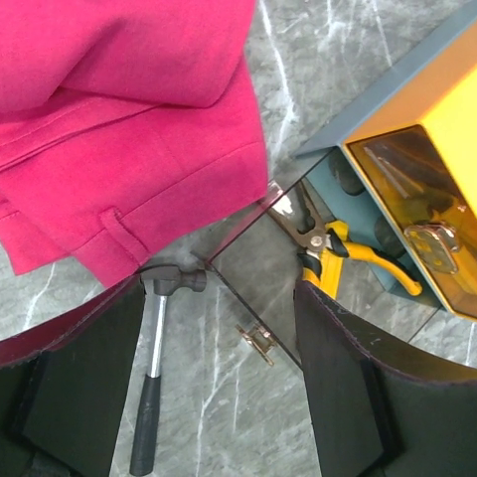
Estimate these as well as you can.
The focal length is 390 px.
Vertically in the image, from the hammer at (x=168, y=277) to the magenta cloth at (x=97, y=124): up or down?
(A) up (B) down
=> A
What direction should the gripper shift laterally to get closer to the magenta cloth at (x=97, y=124)?
(A) right (B) left
=> B
Imagine someone sliding the hammer at (x=168, y=277) over to the yellow pliers at (x=325, y=243). Right or left, in the image?
(A) left (B) right
=> B
Determine whether a 40 mm forward translation of the gripper moves the fingertips beyond the point level with the hammer at (x=168, y=277).
(A) No (B) Yes
=> A
